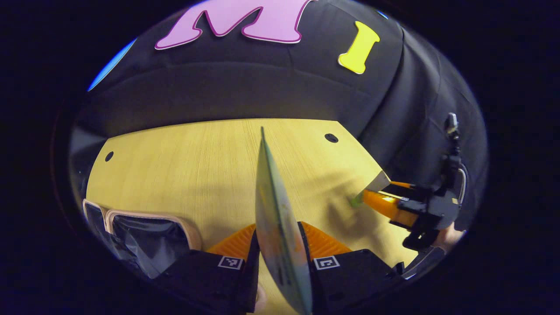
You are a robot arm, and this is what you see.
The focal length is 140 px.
Depth estimate for pixel <181, 72>, please. Roughly is fine. Write numbers in words. twenty-two centimetres
How far is pixel <216, 216> from me, looking through this camera? Roughly is fine. Write numbers in words. twenty-two centimetres
Who's closer to the camera, pixel <172, 193> or pixel <340, 204>? pixel <172, 193>
How far is pixel <215, 73> from me, looking through this camera? Roughly is fine. Write numbers in words. twenty-seven centimetres
Please tell me the depth of pixel <188, 186> as seen from the camera. Roughly is fine. Write numbers in words. twenty-five centimetres
What distance is pixel <214, 85> from the camera at? Roughly is fine. Write numbers in words. thirty centimetres
I want to know how far pixel <340, 204> is from pixel <188, 186>. Roughly is fine. Write numbers in words. thirty-five centimetres
